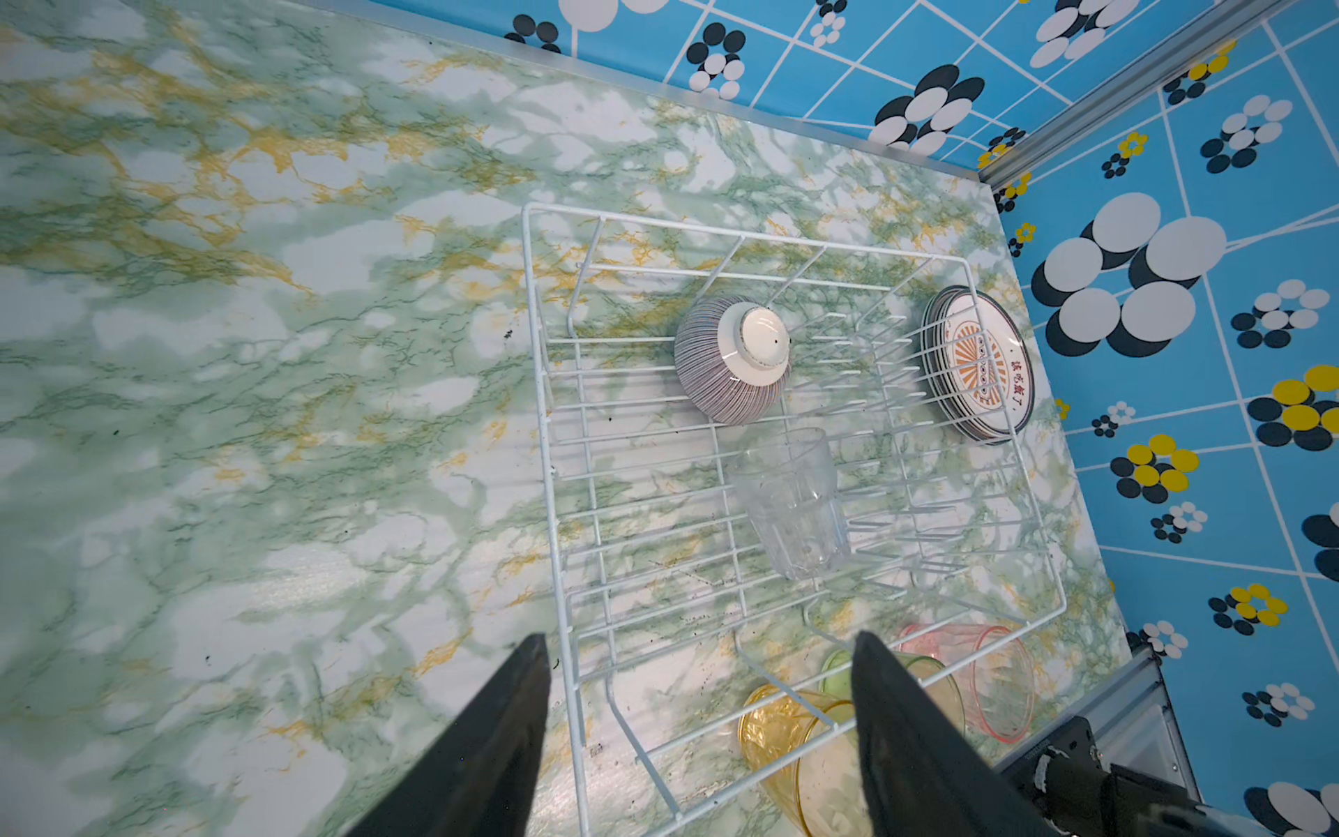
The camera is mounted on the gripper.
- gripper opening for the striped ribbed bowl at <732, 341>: 9.4 centimeters
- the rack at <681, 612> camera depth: 38.5 centimeters
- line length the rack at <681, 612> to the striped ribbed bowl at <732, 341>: 21.2 centimeters
